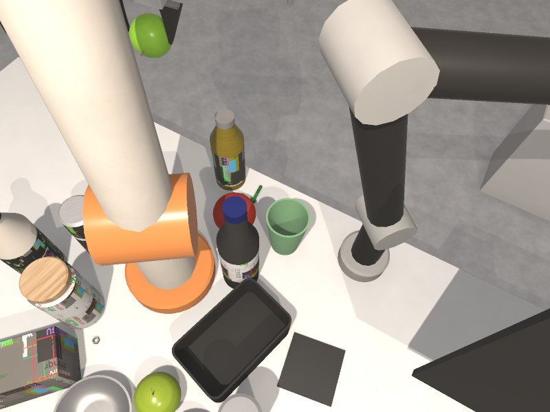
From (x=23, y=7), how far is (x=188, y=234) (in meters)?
0.282

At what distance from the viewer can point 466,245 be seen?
4.812 ft

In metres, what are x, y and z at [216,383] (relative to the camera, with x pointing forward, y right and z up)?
(0.622, -0.087, -0.262)

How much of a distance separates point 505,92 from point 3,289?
745mm

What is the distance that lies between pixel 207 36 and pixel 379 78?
6.041ft

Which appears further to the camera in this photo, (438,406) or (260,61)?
(260,61)

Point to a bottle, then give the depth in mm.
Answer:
(227, 151), 681 mm

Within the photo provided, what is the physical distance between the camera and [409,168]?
5.304 feet

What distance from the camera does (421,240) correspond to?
1.470 metres

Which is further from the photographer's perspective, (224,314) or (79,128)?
(224,314)

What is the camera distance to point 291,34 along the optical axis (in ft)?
6.438

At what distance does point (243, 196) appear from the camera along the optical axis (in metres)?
0.713

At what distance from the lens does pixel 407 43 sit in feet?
0.893

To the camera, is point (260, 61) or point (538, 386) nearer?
point (538, 386)

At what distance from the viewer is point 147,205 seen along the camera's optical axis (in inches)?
17.86

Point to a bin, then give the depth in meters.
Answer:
[232,339], 0.653 meters

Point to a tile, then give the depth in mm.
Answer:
(311, 369), 637 mm

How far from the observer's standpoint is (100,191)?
0.427m

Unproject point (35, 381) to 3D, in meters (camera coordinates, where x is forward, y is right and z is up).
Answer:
(0.540, -0.307, -0.225)

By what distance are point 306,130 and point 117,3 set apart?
1.409m
